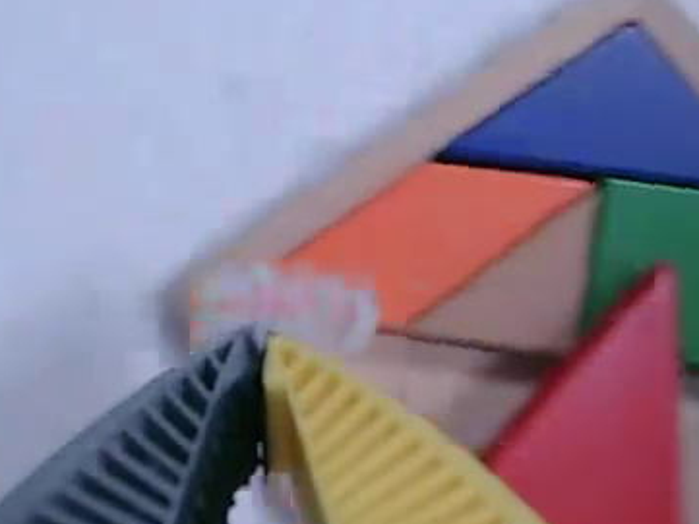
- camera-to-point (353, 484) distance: 0.100 meters
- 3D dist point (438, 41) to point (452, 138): 0.027 meters
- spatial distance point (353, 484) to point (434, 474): 0.009 meters
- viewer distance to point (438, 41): 0.190 meters
